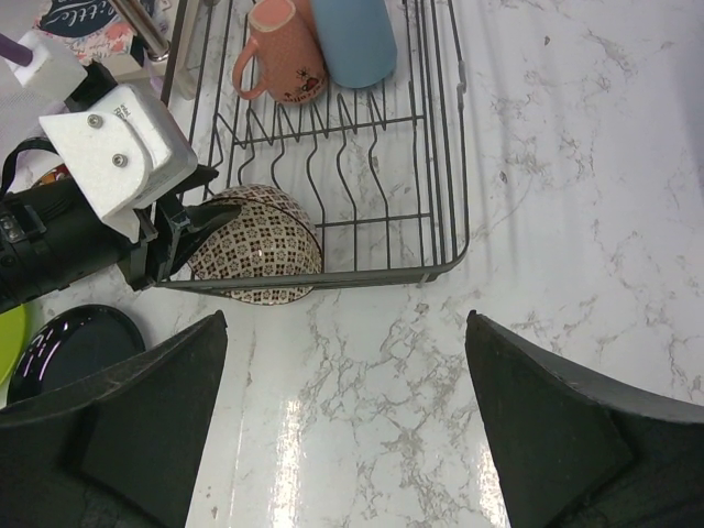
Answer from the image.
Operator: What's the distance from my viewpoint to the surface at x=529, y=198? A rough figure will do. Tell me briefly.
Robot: 40cm, roughly.
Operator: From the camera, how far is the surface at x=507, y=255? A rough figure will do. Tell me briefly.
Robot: 39cm or so.
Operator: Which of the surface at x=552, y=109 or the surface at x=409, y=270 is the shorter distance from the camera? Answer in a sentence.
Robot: It looks like the surface at x=409, y=270 is nearer.
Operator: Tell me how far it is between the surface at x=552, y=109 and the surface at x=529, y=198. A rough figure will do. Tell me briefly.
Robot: 10cm
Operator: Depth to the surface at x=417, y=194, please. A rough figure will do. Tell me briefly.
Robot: Maybe 42cm.
